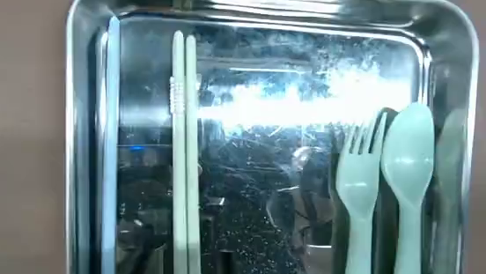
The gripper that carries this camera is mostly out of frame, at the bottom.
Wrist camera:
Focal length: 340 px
Say whether the chopsticks at pixel (184, 205) is less than 20 mm from the pincer tips. Write 1 for yes and 0 for no. 0
